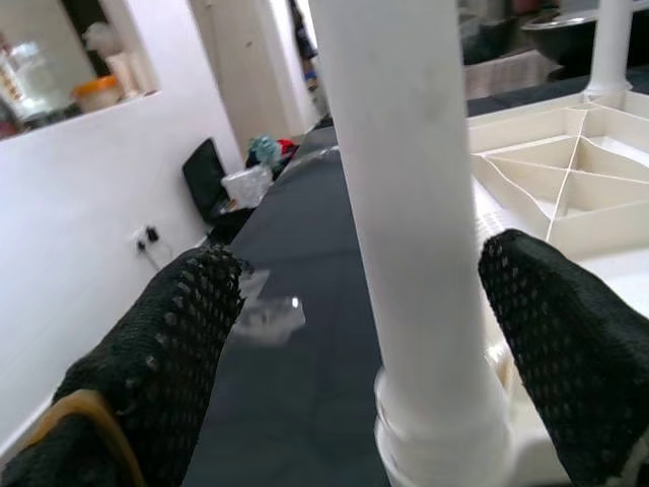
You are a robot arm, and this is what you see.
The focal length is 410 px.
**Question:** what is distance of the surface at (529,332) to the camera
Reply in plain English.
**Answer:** The range from the camera to the surface at (529,332) is 79 mm.

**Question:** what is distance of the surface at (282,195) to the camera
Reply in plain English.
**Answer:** The range from the camera to the surface at (282,195) is 533 mm.

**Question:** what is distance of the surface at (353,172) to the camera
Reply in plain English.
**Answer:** The range from the camera to the surface at (353,172) is 102 mm.

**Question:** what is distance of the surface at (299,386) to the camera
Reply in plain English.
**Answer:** The range from the camera to the surface at (299,386) is 234 mm.

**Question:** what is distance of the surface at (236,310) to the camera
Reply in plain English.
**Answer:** The range from the camera to the surface at (236,310) is 100 mm.

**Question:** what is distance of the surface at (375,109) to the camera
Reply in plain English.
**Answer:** The range from the camera to the surface at (375,109) is 91 mm.

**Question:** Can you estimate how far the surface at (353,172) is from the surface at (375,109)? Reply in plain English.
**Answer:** The Euclidean distance from the surface at (375,109) to the surface at (353,172) measures 17 mm.

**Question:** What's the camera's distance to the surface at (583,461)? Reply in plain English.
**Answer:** The surface at (583,461) has a depth from the camera of 66 mm.

